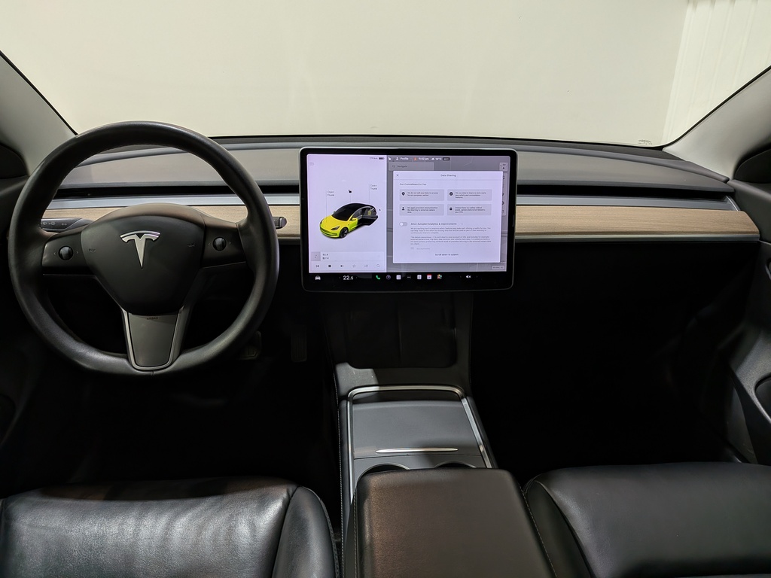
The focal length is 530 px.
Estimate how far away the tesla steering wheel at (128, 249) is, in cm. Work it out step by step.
Edge pixels: (8, 250), (279, 250)
Physical size ~ 39.6 cm
Size in the image = 279 - 8 = 271 px
Depth = focal length * physical size / size in the image = 530 * 39.6 / 271 = 77.4 cm
